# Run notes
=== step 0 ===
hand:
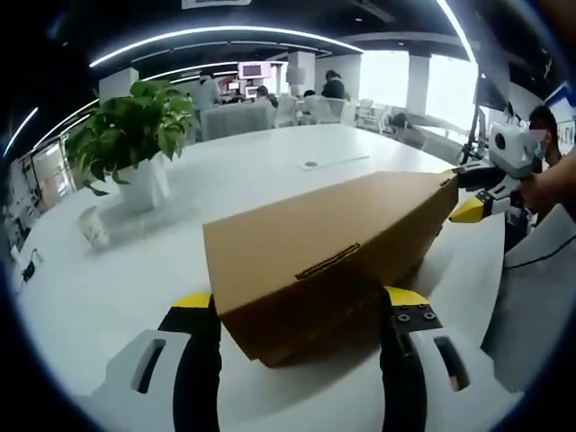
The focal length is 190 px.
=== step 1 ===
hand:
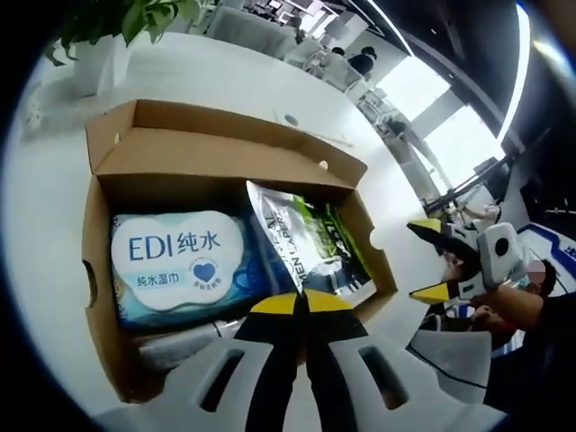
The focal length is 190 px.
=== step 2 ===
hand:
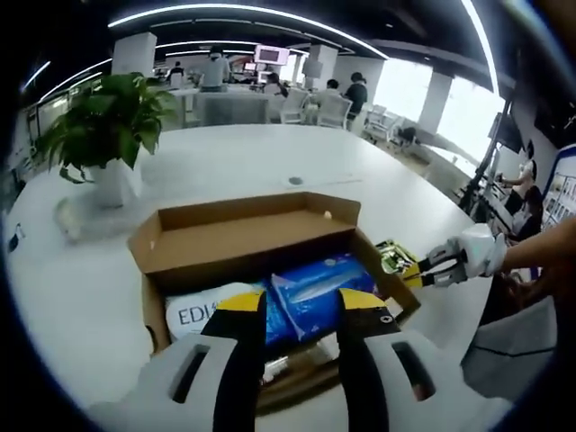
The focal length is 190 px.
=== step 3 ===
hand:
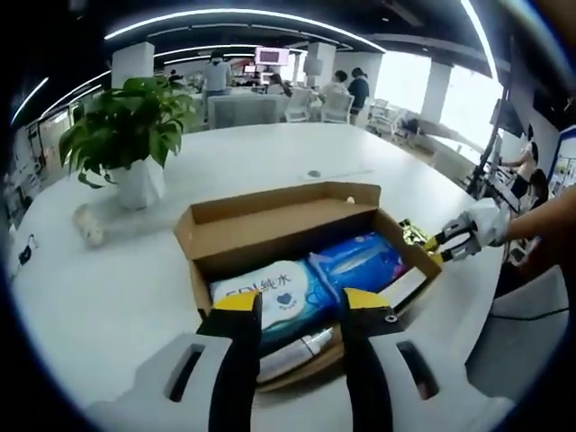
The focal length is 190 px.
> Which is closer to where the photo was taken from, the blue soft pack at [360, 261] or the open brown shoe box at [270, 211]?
blue soft pack
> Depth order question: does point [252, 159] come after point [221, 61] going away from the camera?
No
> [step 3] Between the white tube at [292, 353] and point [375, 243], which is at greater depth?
point [375, 243]
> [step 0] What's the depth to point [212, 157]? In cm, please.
65.7
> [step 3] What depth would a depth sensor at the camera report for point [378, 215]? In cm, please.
29.8
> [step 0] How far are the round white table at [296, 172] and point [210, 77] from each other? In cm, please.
254.8
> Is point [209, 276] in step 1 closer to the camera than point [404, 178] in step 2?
Yes
